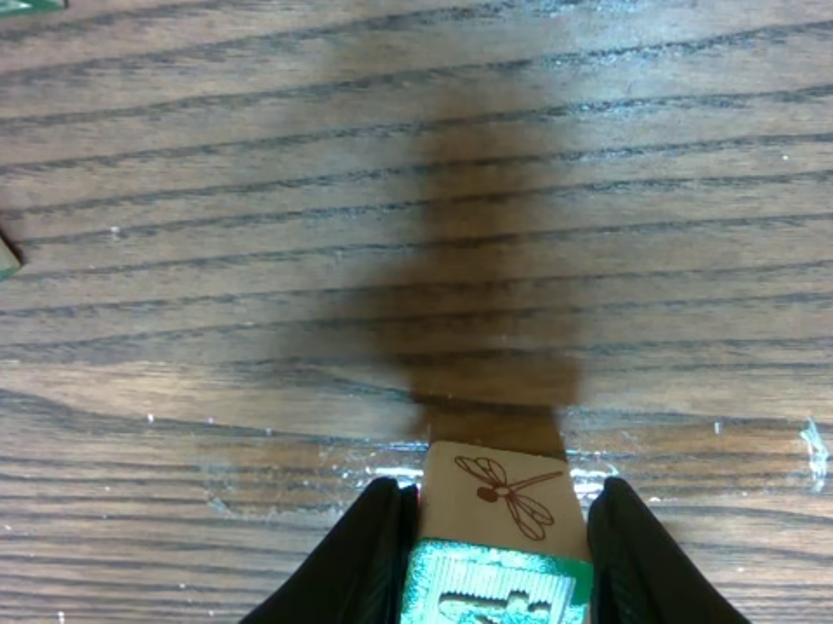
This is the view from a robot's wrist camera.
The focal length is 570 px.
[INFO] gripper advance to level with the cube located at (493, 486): 1.1cm.
